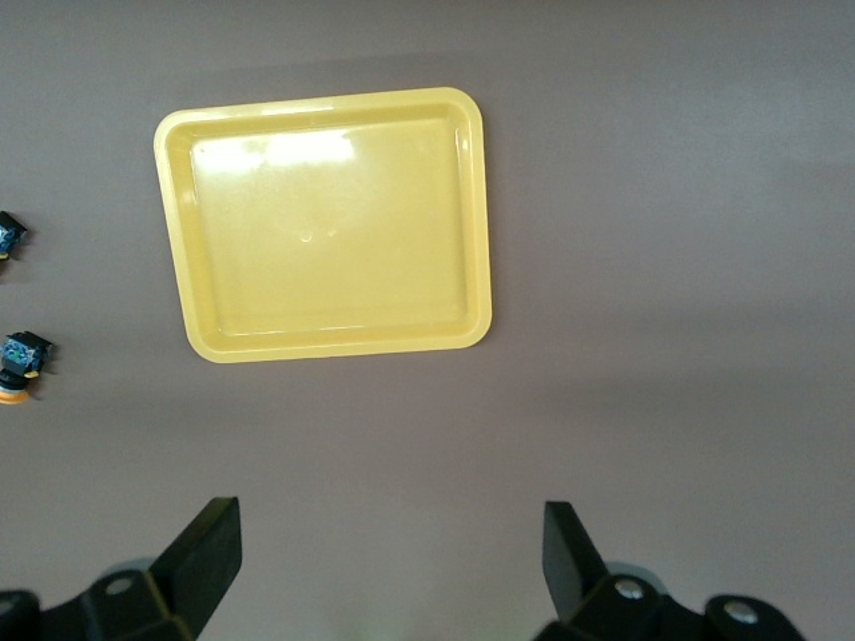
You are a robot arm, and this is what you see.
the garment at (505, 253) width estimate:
not in frame
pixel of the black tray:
black tray not found
